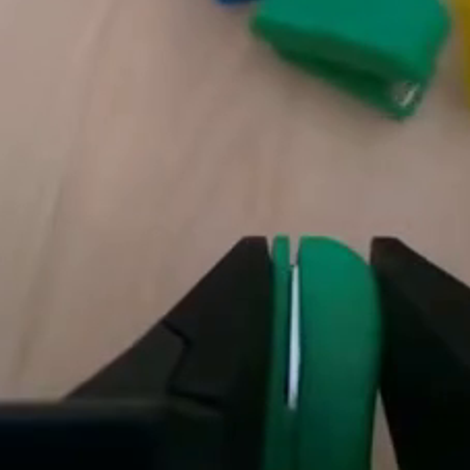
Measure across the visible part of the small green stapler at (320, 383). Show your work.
Real size ≈ 1.4 cm
Edges: (270, 380), (378, 387)
Size in the image = √((378 - 270)² + (387 - 380)²) = 108 px
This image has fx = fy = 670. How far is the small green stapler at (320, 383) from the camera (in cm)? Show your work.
Distance = focal length · real size / size in the image = 670 · 1.4 / 108 = 8.7 cm
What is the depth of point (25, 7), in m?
0.15
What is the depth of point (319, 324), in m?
0.09
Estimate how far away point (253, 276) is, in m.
0.09
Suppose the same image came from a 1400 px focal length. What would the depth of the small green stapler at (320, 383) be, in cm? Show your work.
Distance = focal length · real size / size in the image = 1400 · 1.4 / 108 = 18.1 cm
